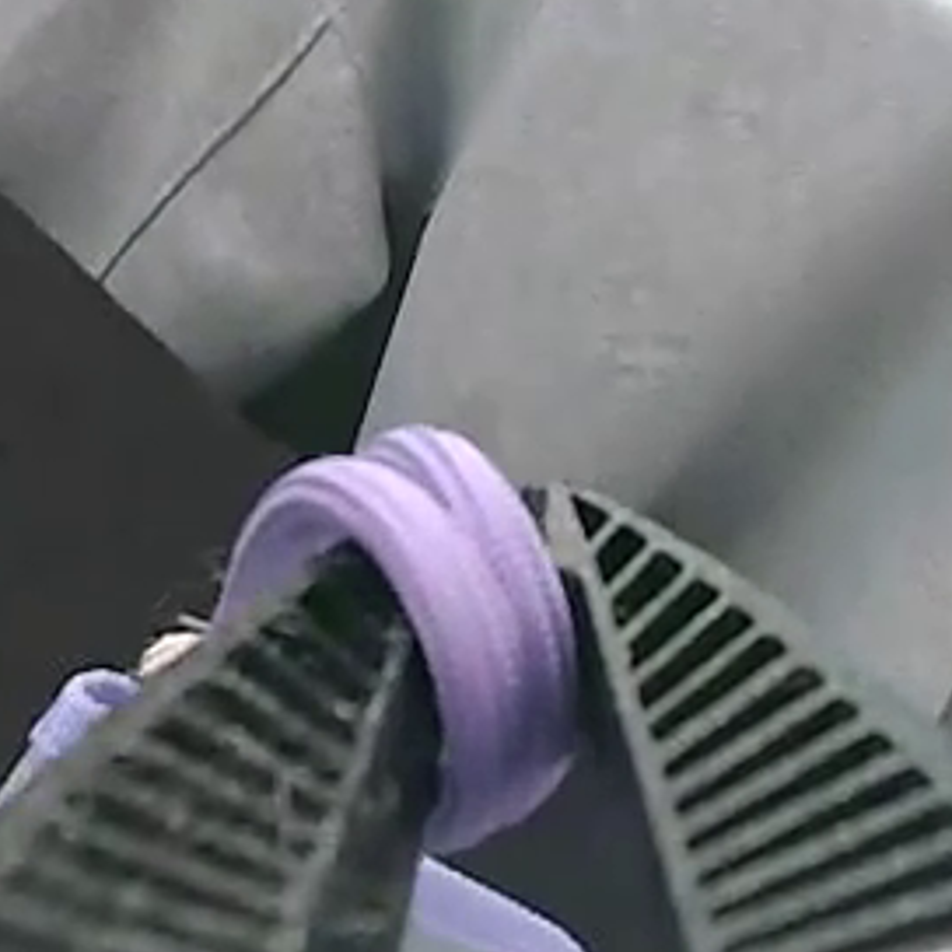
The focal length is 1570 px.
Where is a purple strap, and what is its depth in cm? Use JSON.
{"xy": [418, 502], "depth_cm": 11.7}
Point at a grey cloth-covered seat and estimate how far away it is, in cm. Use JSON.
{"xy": [813, 253], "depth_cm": 56.1}
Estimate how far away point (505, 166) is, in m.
0.589
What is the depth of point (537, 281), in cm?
59.4
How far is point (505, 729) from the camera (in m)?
0.109
